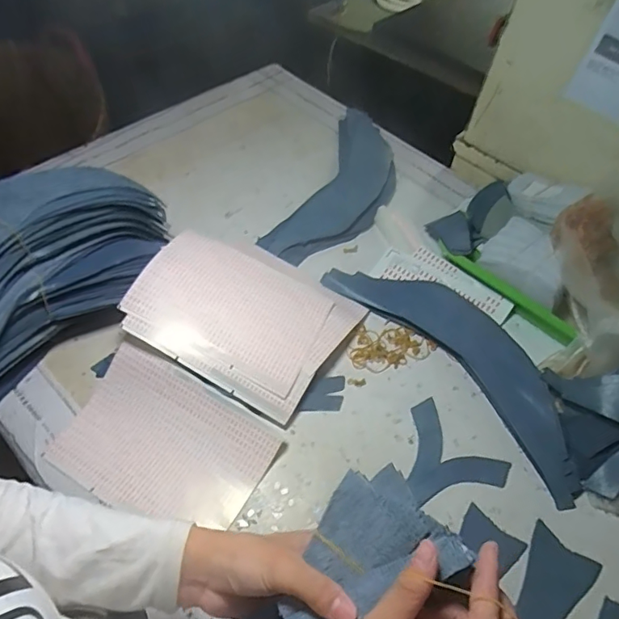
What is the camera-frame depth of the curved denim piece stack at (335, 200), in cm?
76.1
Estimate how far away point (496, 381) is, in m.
0.590
